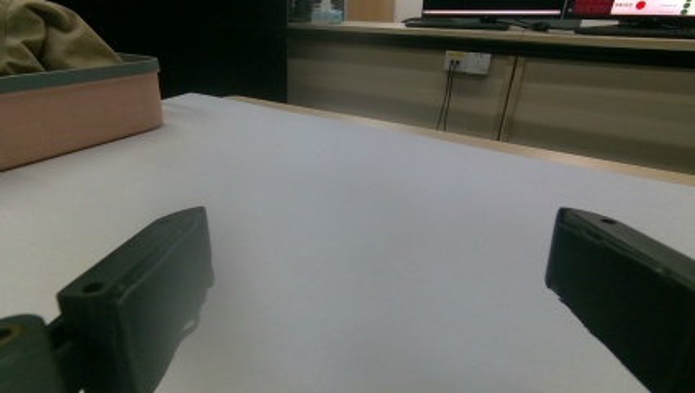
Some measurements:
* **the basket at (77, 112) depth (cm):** 40
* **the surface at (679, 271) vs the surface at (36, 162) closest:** surface at (679, 271)
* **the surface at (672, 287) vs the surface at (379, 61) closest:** surface at (672, 287)
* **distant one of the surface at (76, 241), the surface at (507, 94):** surface at (507, 94)
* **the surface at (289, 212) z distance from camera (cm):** 30
